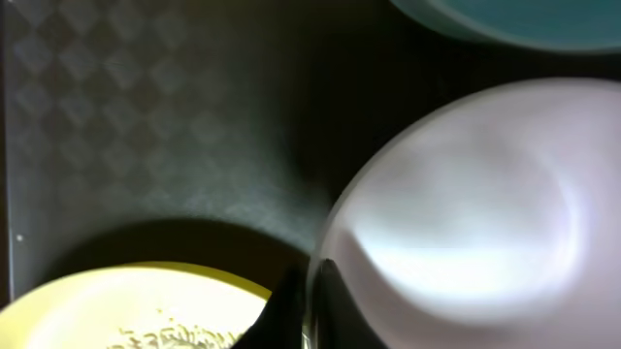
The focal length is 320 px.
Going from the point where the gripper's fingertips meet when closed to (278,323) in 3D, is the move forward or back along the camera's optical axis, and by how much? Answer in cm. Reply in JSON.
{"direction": "back", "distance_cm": 3.5}

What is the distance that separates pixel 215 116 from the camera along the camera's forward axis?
0.122m

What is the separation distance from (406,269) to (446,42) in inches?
3.53

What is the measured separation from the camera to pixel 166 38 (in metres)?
0.117

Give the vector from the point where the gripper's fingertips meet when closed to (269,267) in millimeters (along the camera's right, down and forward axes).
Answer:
(-16, 5, 39)

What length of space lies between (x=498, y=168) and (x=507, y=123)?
0.017m

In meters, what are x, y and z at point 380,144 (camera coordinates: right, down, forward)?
(0.028, -0.011, 0.122)

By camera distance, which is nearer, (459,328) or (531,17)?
(531,17)

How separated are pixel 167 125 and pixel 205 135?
0.051 ft

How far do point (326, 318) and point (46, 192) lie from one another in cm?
13.4

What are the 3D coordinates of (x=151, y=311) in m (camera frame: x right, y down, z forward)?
(-0.067, 0.059, 0.134)

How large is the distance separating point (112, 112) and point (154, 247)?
0.058 meters

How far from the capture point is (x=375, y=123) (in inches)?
4.75

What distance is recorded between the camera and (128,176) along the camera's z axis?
12.8 centimetres

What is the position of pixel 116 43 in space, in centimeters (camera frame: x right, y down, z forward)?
(-7.2, -4.9, 11.8)

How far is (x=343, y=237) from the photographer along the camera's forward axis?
4.88 inches

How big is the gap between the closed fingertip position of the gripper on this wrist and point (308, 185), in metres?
0.044

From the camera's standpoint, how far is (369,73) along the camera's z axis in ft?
0.385

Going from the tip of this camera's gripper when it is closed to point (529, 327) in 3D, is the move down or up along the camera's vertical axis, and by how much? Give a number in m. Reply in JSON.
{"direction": "down", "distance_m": 0.028}

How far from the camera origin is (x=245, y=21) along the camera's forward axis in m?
0.115

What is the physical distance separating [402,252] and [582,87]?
8.4 cm

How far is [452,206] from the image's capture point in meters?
0.124

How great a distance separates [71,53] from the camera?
11.9cm
